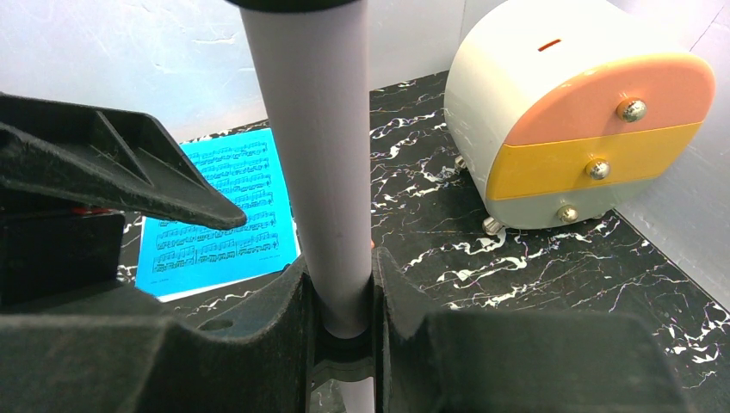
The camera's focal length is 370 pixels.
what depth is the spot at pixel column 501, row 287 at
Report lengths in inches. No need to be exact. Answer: It's 18 in away.
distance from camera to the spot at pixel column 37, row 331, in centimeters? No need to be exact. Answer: It's about 3 cm away.
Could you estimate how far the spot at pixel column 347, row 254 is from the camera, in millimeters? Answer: The depth is 93 mm.
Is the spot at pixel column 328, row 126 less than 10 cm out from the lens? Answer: yes
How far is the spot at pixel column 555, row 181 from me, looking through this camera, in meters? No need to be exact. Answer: 0.41 m, roughly.
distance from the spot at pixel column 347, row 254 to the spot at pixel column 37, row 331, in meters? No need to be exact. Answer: My estimate is 0.07 m.
